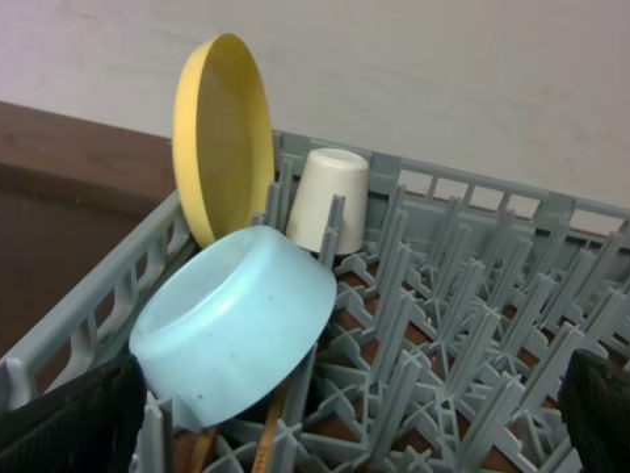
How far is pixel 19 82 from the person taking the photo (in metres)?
0.643

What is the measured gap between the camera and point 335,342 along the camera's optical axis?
0.311 m

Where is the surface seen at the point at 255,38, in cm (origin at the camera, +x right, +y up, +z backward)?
(-7.7, 25.8, -55.9)

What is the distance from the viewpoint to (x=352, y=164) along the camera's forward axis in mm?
375

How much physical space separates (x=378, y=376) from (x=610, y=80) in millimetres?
491

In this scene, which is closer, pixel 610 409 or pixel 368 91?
pixel 610 409

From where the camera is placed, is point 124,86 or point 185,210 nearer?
point 185,210

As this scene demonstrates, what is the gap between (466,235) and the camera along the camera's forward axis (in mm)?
361

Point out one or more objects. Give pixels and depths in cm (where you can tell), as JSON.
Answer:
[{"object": "yellow plate", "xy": [225, 132], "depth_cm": 36.7}, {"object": "chopstick", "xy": [273, 421]}]

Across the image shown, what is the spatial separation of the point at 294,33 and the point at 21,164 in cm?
35.2

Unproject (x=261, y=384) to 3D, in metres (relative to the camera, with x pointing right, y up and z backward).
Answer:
(-0.024, -0.069, -0.200)

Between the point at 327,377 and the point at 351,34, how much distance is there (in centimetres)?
43.0

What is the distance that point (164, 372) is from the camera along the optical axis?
0.665ft

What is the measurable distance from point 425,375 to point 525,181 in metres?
0.396

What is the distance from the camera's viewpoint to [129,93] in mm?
623

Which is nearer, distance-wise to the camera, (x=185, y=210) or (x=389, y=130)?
(x=185, y=210)

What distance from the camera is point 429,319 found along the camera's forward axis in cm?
37.7

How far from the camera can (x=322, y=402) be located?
0.275 meters
